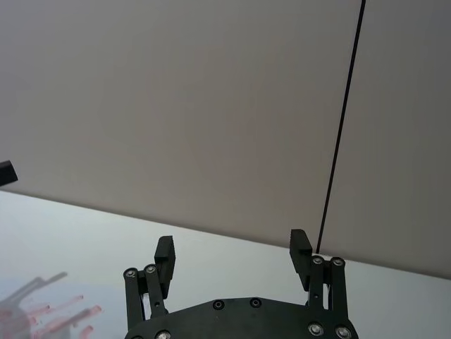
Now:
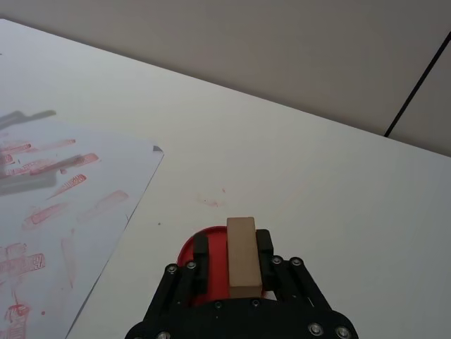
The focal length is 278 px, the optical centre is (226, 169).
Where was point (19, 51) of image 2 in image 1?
[37, 224]
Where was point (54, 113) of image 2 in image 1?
[66, 274]
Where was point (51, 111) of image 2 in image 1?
[64, 273]
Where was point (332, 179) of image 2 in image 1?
[279, 298]
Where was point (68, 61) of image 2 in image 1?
[75, 227]
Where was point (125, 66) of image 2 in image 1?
[118, 224]
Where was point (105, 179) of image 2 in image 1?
[108, 327]
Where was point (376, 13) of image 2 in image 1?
[286, 177]
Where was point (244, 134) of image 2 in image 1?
[211, 270]
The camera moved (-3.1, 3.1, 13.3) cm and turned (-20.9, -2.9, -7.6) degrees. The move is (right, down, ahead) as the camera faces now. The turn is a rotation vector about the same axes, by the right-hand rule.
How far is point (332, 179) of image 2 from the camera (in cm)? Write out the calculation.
In image 1: (279, 298)
Lens distortion: small
With the camera's turn undone = (279, 298) rotated by (20.9, 2.9, 7.6) degrees = (278, 195)
Disparity in x = 278 - 332 = -54 px
Pixels from centre = 278 - 226 = 52 px
Depth = (focal length · move right - pixels from centre · move ahead) / disparity = (278 · (-3.1) - 52 · 13.3) / (-54) = (-861.8 - 691.6) / (-54) = -1553.4 / (-54) = 28.8 cm
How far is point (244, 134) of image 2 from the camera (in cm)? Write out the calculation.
In image 1: (211, 270)
Lens distortion: small
With the camera's turn undone = (211, 270) rotated by (20.9, 2.9, 7.6) degrees = (220, 163)
Disparity in y = 163 - 134 = 29 px
Pixels from centre = 163 - 169 = -6 px
Depth = (focal length · move down - pixels from centre · move ahead) / disparity = (278 · 3.1 - (-6) · 13.3) / 29 = (861.8 - (-79.8)) / 29 = 941.6 / 29 = 32.5 cm
